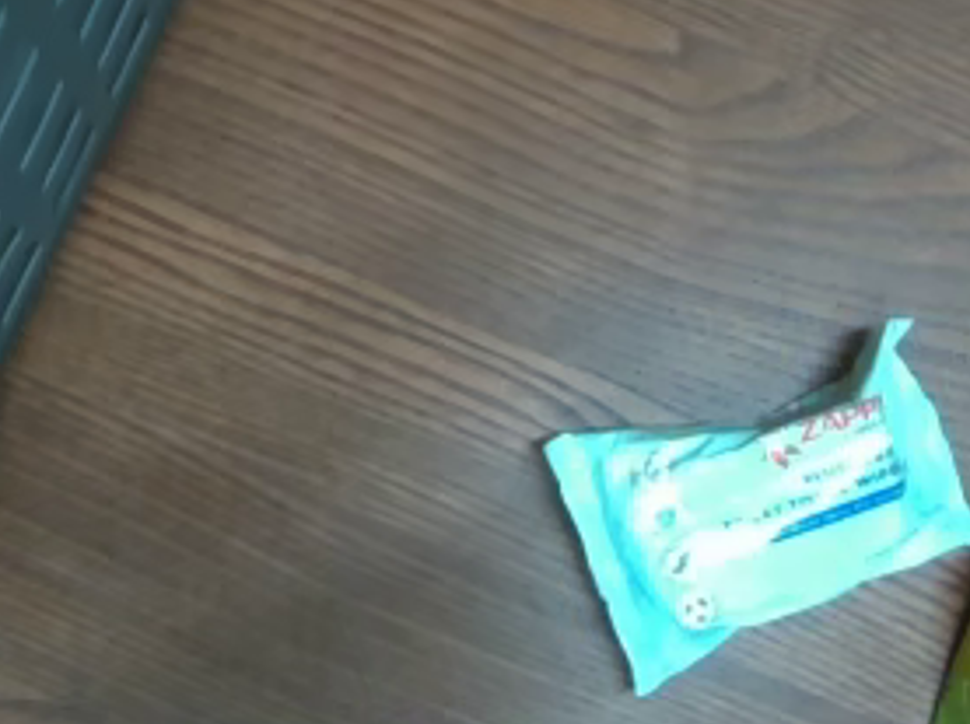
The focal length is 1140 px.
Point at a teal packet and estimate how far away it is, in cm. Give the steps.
Pixel: (740, 522)
Edge pixels: (593, 568), (943, 436)
Apparent size = √((943 - 593)² + (568 - 436)²) = 374 px
Physical size ≈ 12.3 cm
Depth = focal length · physical size / apparent size = 1140 · 12.3 / 374 = 37.5 cm
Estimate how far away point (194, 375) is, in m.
0.366
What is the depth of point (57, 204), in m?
0.338
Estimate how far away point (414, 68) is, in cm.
37.8
